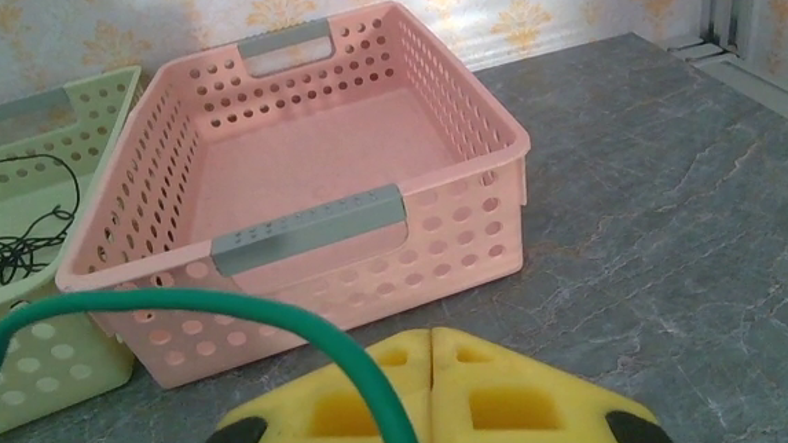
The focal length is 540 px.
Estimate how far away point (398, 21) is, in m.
0.471
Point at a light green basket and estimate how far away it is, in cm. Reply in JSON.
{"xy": [62, 362], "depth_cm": 24.8}
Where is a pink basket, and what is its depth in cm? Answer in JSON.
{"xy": [392, 216], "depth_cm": 22.6}
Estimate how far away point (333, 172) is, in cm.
40.4
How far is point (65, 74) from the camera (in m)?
0.456
